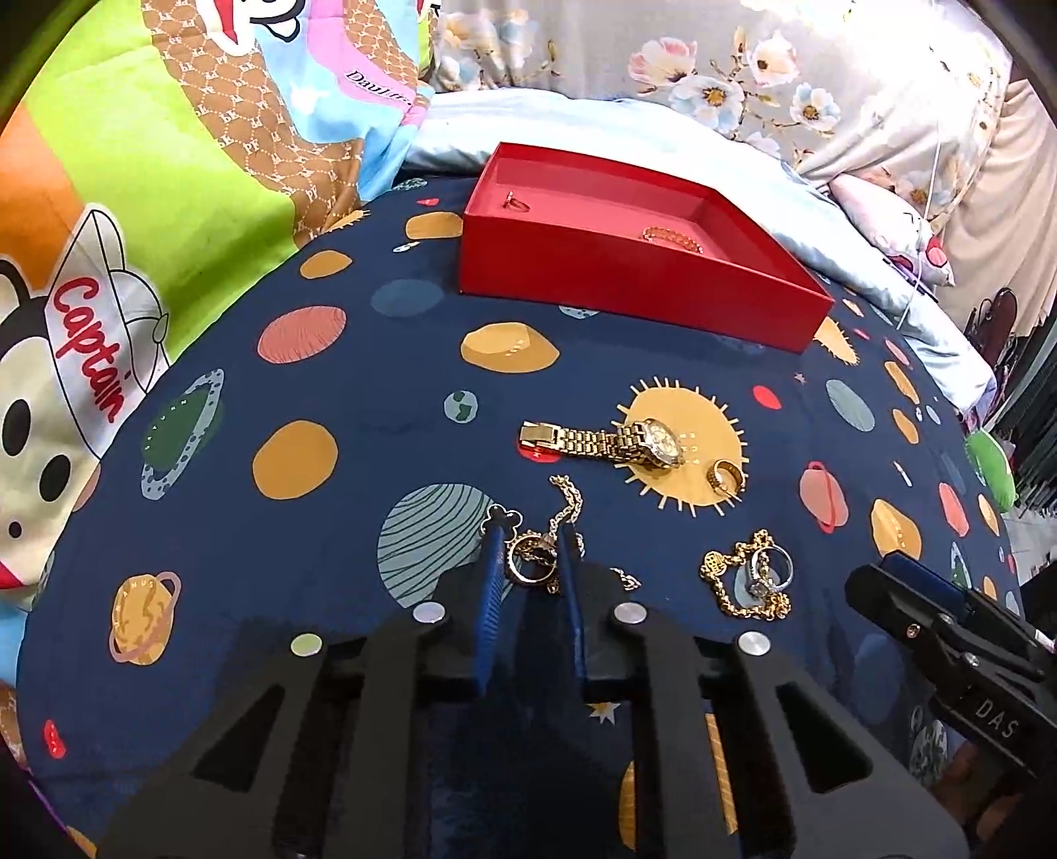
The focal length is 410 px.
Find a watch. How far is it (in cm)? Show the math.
Position in the image: (647, 443)
Edge pixels: (522, 424), (680, 447)
Apparent size = sqrt((680 - 522)^2 + (447 - 424)^2) = 160 px
True size ≈ 6.6 cm
Depth = focal length * true size / apparent size = 410 * 6.6 / 160 = 16.9 cm
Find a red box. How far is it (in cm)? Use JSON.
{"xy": [578, 248], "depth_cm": 19.5}
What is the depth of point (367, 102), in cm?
34.4
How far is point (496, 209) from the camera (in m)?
0.313
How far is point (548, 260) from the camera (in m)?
0.200
